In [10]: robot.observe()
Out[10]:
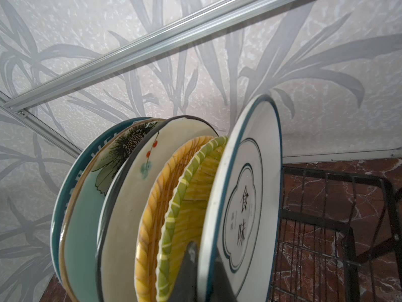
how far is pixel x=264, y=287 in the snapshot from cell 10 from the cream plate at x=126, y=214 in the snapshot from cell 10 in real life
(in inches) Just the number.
6.7
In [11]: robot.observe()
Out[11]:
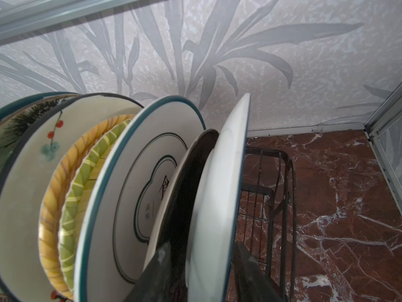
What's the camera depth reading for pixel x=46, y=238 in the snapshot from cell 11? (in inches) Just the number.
4.5
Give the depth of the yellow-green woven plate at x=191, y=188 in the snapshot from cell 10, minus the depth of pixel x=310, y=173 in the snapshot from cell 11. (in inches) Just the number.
-12.4
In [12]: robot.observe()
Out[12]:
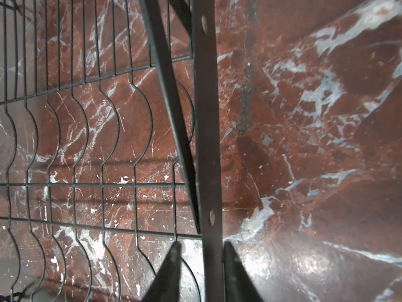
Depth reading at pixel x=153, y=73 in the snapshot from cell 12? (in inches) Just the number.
6.5
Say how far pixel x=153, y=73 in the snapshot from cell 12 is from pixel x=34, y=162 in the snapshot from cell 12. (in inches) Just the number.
7.7
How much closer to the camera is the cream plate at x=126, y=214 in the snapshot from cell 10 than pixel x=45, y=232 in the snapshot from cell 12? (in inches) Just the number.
4.0
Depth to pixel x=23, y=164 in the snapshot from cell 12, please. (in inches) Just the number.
8.8
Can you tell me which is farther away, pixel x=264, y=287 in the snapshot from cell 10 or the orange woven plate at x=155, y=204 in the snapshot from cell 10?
pixel x=264, y=287 in the snapshot from cell 10
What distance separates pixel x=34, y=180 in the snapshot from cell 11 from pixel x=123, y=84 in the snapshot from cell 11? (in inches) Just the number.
15.1
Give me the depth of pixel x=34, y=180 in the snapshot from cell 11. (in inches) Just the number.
4.5
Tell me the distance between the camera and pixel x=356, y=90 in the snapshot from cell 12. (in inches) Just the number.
4.6
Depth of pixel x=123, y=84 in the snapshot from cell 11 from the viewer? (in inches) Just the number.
17.3
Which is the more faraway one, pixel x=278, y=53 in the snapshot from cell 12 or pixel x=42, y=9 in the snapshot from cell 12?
pixel x=42, y=9 in the snapshot from cell 12
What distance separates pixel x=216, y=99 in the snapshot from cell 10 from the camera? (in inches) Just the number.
16.7
